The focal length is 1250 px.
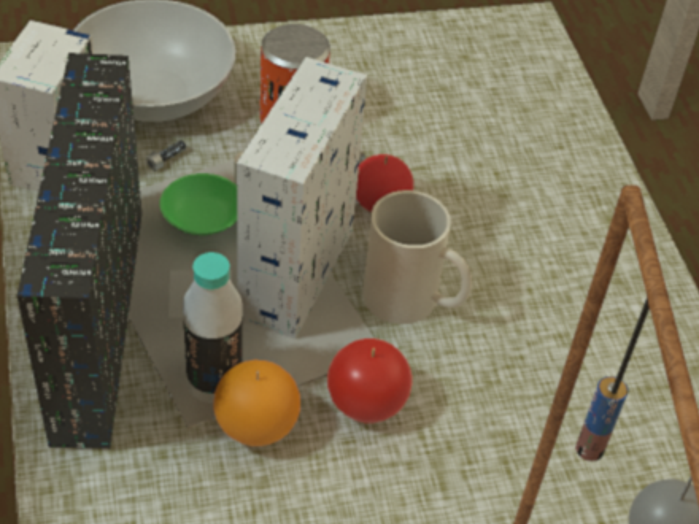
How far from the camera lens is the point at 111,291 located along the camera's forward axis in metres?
1.091

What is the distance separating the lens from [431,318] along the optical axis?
124.4cm

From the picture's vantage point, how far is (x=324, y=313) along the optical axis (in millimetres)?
1236

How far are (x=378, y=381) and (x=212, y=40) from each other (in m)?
0.531

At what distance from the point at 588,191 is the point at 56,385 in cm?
63.6

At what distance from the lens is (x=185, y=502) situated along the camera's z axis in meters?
1.086

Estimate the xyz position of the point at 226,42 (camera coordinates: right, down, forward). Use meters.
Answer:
(-0.139, -0.248, 1.430)

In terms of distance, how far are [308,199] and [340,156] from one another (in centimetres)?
8.2

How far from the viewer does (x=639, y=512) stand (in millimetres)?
617

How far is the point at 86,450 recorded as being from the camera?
1116 mm

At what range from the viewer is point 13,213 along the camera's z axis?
130.2 centimetres

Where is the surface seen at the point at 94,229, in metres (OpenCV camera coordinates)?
(-0.204, -0.026, 1.008)

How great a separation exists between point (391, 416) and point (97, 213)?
32.2cm

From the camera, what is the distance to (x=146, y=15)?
1.463 meters

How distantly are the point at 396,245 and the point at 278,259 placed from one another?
0.110 m

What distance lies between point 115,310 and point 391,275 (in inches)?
10.22

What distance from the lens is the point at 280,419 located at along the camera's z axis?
1086 mm

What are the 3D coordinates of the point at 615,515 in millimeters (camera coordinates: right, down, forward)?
(237, 225, 1105)
